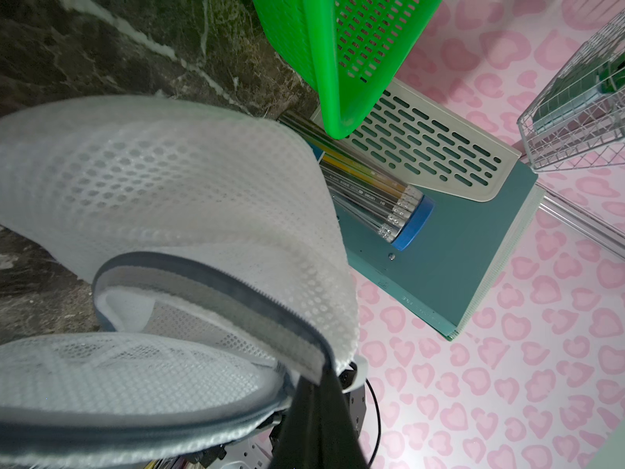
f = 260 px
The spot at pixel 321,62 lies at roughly 5.3 in from the camera.
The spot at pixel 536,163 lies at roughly 12.4 in from the camera.
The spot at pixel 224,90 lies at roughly 8.7 in from the camera.
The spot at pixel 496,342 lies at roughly 27.1 in from the camera.
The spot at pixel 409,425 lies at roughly 28.5 in from the camera.
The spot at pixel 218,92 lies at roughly 8.5 in from the camera.
